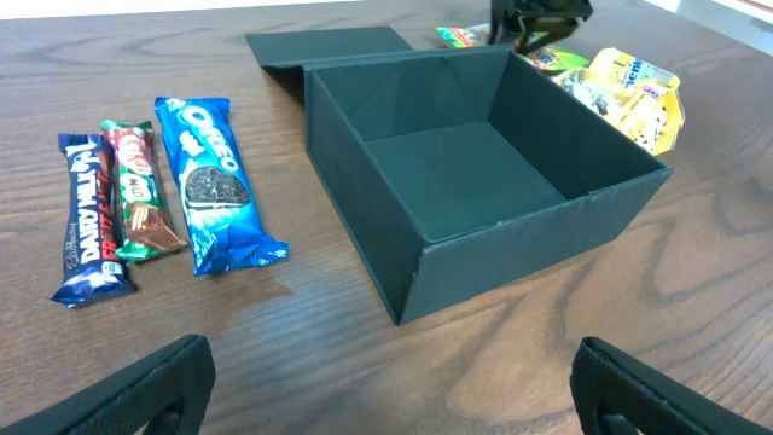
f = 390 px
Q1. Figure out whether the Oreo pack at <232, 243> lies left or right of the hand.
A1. Left

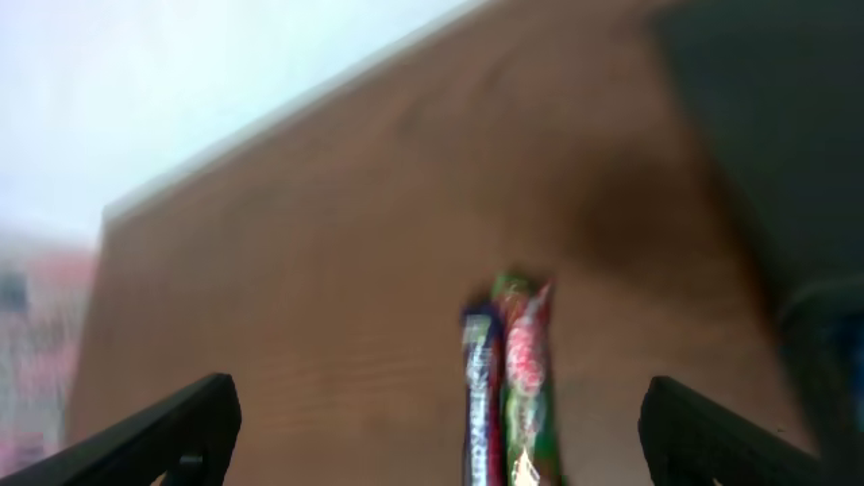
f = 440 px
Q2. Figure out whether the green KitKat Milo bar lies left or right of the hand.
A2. Right

